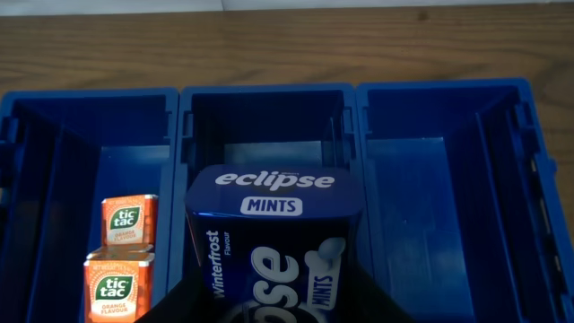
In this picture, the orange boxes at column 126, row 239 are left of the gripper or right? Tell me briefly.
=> Left, as far as I can tell.
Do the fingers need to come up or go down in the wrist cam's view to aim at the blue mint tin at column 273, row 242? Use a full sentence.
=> Head up to aim at the blue mint tin at column 273, row 242.
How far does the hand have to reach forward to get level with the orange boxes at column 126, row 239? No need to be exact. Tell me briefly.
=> Roughly 79 millimetres ahead of the tips.
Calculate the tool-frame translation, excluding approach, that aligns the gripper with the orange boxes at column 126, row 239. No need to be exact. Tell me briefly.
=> Shift 112 millimetres left and 68 millimetres down.
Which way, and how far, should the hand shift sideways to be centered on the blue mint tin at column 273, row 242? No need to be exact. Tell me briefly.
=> Around 2 millimetres left.
